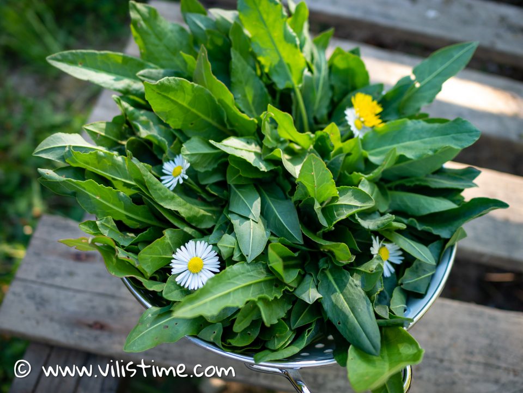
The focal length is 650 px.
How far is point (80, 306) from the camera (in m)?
0.446
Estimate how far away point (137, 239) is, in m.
0.359
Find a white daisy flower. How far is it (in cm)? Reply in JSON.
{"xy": [194, 264], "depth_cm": 35.3}
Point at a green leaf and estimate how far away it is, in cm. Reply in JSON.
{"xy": [102, 200], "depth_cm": 36.0}
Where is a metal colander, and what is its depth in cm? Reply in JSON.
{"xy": [323, 343], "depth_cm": 37.1}
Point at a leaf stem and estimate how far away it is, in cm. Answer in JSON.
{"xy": [302, 108], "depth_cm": 41.0}
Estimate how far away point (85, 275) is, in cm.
45.8
